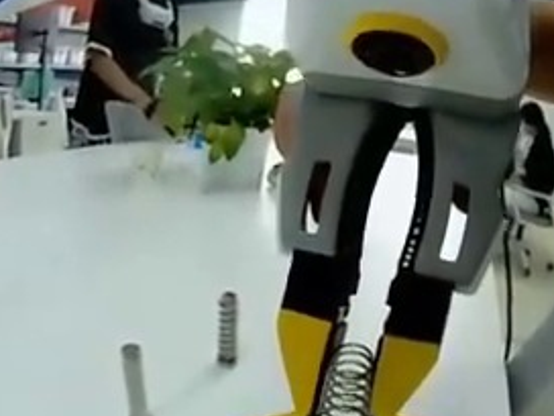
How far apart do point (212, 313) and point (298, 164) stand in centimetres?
26.0

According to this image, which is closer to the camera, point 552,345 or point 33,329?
point 552,345

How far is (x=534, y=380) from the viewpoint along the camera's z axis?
0.957 ft

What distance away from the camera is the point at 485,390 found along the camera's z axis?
282 millimetres

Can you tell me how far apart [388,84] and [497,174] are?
4.9cm

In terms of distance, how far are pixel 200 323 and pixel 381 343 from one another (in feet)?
0.834

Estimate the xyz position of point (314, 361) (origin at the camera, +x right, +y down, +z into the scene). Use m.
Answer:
(0.012, 0.055, 0.148)

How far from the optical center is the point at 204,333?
351 mm

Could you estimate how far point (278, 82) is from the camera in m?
0.812

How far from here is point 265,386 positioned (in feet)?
0.943

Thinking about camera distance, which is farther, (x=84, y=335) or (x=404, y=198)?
(x=404, y=198)

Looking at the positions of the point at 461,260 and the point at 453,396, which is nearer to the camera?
the point at 461,260

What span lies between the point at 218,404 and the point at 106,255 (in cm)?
29.1

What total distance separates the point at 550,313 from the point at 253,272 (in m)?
0.315

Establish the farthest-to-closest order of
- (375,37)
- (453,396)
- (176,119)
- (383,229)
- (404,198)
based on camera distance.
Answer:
(404,198) → (176,119) → (383,229) → (453,396) → (375,37)

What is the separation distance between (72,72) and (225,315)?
4.580 m

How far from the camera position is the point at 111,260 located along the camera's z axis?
1.576ft

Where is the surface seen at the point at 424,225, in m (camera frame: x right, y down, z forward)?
(0.050, 0.006, 0.143)

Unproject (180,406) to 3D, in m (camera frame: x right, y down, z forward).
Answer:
(-0.067, 0.127, 0.257)

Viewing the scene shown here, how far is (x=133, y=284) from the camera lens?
427 mm

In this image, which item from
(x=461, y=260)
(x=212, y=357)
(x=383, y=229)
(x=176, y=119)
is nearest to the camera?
(x=461, y=260)

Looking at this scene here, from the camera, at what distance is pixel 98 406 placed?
0.245 m

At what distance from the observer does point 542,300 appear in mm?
2314
